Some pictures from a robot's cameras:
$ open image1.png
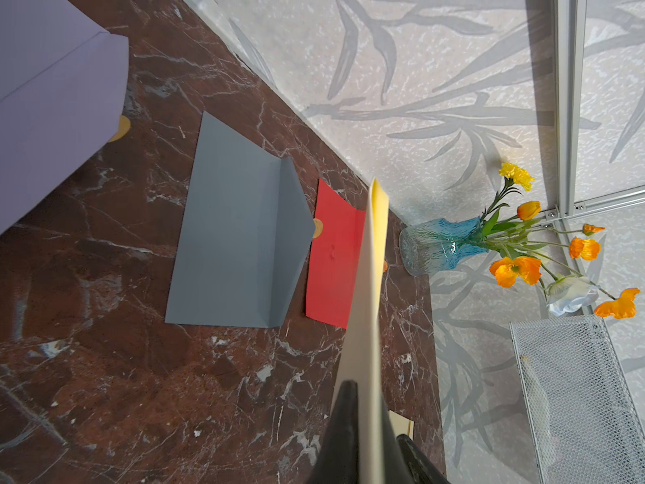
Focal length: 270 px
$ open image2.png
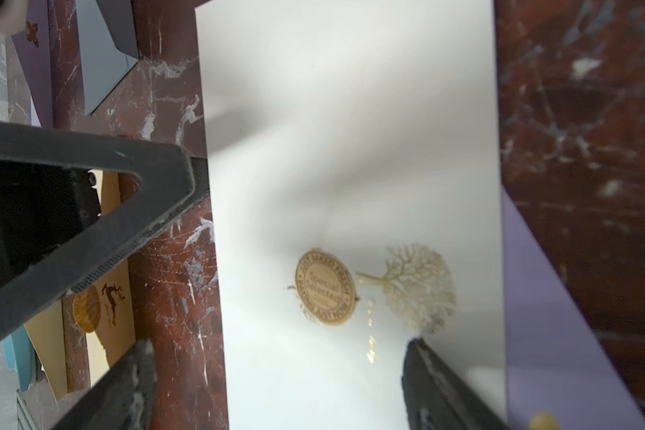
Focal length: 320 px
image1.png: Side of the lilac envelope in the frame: left.
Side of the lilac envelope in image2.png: right.
